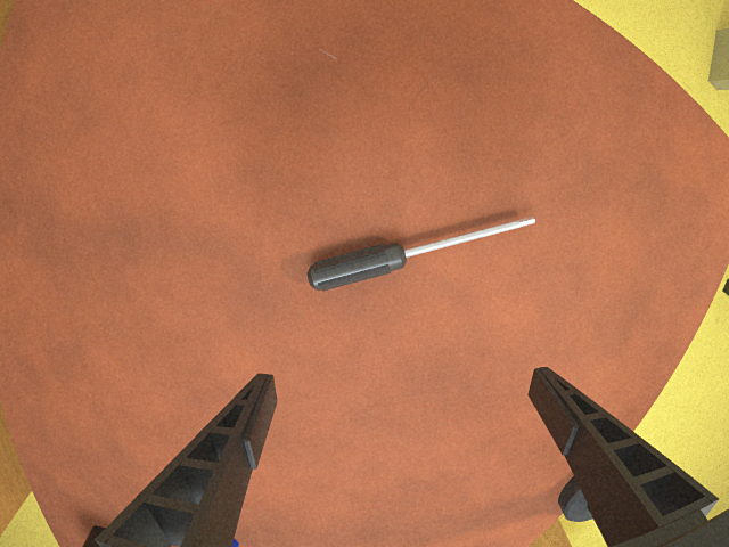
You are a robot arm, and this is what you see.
Estimate the distance from the camera to point (x=605, y=107). A rough figure will do. Tell me briefly. Answer: Point (x=605, y=107) sits 178 millimetres from the camera.
Which is nearer in depth, point (x=169, y=454) or point (x=218, y=39)? Use a full sentence. Answer: Looking at point (x=169, y=454) and point (x=218, y=39), what sits nearer the lens is point (x=218, y=39).
Find the depth of the screwdriver near (x=386, y=258). A rough figure will do. Use a full sentence. Answer: From where the picture was taken, the screwdriver near (x=386, y=258) is about 191 millimetres away.
